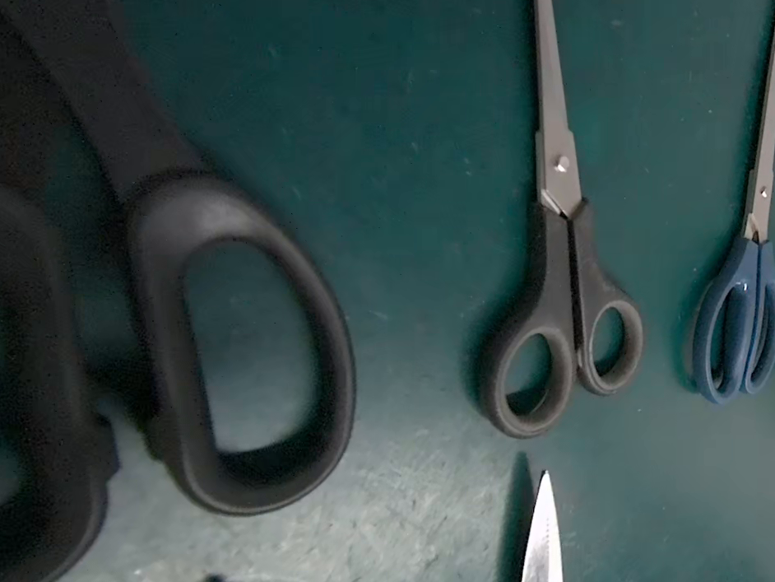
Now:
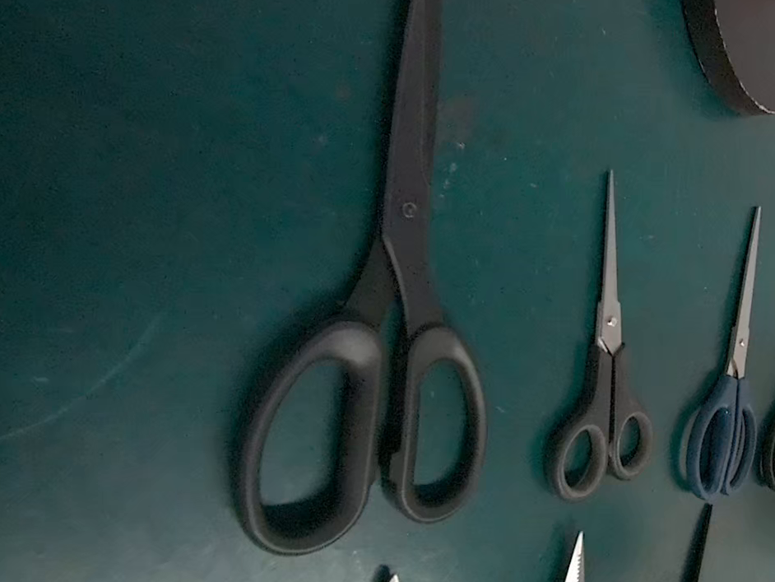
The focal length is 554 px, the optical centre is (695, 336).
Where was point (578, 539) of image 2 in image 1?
[544, 483]
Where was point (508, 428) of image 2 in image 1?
[403, 344]
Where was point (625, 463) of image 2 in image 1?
[604, 372]
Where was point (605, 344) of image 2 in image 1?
[555, 201]
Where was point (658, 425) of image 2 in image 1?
[651, 314]
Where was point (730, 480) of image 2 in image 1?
[750, 374]
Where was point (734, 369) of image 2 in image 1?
[753, 230]
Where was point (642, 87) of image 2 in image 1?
out of view
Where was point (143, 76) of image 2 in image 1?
out of view
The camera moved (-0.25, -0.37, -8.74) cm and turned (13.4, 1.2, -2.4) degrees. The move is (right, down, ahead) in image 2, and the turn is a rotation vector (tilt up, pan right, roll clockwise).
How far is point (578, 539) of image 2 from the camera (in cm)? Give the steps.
Match in image 1: (544, 483)
Lens distortion: small, but non-square pixels can throw off triangulation
Depth ≈ 25.3 cm
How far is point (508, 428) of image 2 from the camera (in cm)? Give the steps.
Match in image 1: (403, 344)
Lens distortion: small
Without the rotation = (403, 344) rotated by (-13.4, -1.2, 2.4) degrees = (376, 464)
Parallax in x = 376 - 508 = -132 px
Pixels from centre = 376 - 695 = -319 px
Depth = (focal length · move right - pixels from centre · move ahead) / parallax = (554 · (-0.25) - (-319) · (-8.74)) / (-132) = (-138.5 - 2788.06) / (-132) = -2926.56 / (-132) = 22.2 cm
